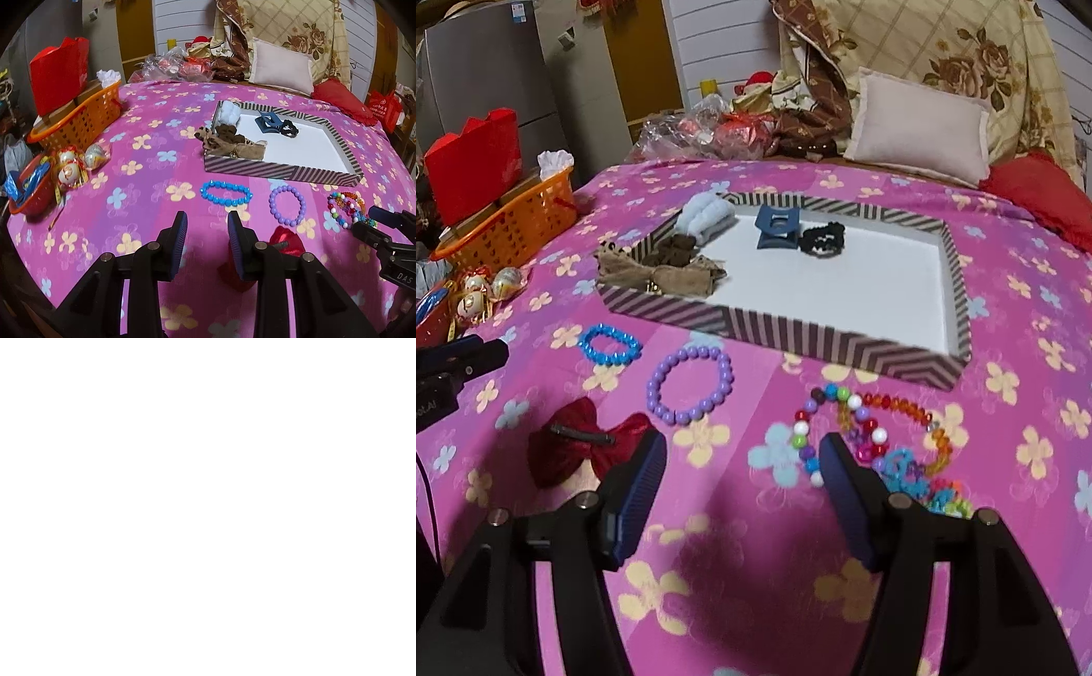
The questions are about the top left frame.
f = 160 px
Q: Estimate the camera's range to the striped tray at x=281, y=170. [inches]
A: I'd say 9.3 inches.
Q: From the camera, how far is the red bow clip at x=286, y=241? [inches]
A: 6.5 inches.
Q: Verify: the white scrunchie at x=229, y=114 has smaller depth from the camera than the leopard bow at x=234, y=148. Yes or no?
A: no
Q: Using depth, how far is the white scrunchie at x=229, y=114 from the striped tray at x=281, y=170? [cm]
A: Roughly 17.0 centimeters in a straight line.
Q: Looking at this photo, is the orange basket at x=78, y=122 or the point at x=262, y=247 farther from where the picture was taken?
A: The orange basket at x=78, y=122, by depth.
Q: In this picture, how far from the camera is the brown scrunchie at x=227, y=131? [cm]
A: Around 31.0 centimeters.
